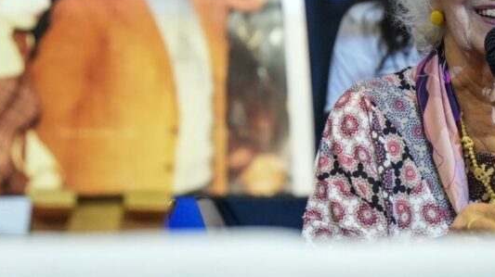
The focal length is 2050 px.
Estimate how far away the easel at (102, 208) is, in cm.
150.0
